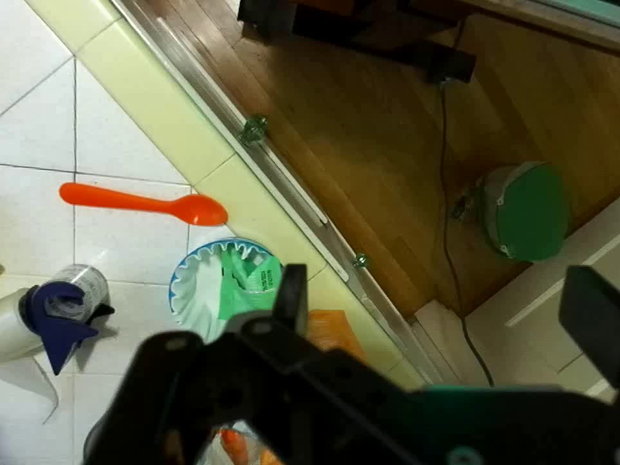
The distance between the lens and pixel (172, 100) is 46.0 centimetres.
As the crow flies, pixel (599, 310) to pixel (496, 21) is 148.4 centimetres.
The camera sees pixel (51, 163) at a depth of 47.1 centimetres.
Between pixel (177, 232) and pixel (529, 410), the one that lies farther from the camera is pixel (177, 232).
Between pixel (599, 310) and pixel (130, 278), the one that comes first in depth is pixel (599, 310).
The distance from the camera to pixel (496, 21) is 137.9 centimetres.
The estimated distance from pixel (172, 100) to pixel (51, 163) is 13.0 centimetres.
